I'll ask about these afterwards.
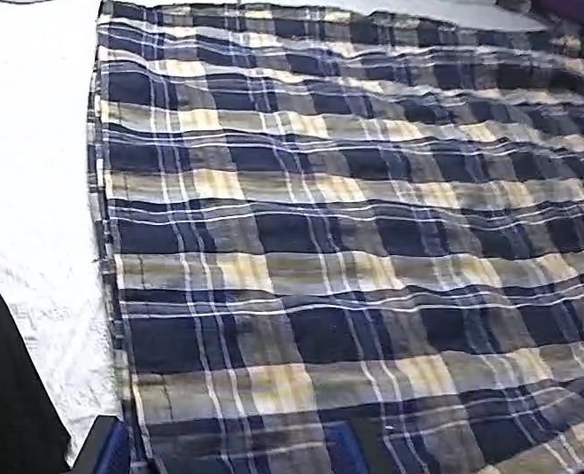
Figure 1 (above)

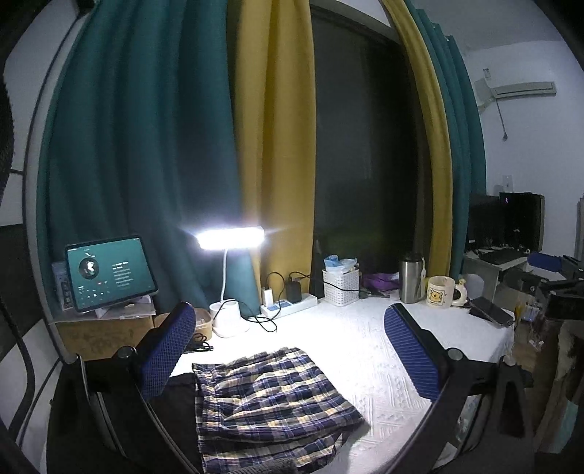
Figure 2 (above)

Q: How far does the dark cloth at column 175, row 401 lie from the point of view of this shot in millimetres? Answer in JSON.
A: {"answer_mm": 287}
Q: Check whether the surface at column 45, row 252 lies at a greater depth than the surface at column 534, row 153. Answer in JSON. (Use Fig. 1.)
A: {"answer": false}
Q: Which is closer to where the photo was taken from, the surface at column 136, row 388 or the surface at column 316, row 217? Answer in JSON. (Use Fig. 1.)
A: {"answer": "surface at column 136, row 388"}
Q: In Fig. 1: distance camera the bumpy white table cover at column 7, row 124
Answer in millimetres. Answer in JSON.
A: {"answer_mm": 206}
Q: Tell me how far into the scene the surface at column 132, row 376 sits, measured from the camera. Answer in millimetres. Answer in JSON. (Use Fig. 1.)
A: {"answer_mm": 137}
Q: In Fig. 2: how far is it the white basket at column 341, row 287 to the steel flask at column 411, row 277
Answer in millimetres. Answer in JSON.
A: {"answer_mm": 231}
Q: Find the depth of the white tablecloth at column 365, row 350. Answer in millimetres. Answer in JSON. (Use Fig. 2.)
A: {"answer_mm": 469}
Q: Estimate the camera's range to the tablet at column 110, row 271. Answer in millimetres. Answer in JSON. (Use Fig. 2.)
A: {"answer_mm": 406}
